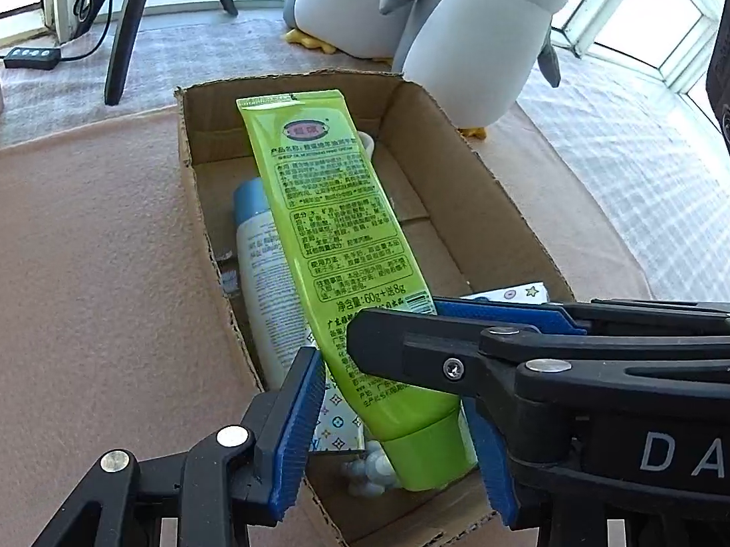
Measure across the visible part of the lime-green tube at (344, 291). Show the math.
Physical span: about 4.0 cm
Edge pixels: (303, 307), (416, 264)
Span in pixels = sqrt((416 - 303)^2 + (307 - 264)^2) = 121 px
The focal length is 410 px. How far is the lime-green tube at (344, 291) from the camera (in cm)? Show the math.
Distance = focal length * physical span / span in pixels = 410 * 4.0 / 121 = 13.6 cm
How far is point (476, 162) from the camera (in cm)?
25.5
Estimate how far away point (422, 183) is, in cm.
29.3
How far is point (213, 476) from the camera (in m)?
0.06
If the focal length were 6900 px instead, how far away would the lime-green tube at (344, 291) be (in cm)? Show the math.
Distance = focal length * physical span / span in pixels = 6900 * 4.0 / 121 = 228.1 cm
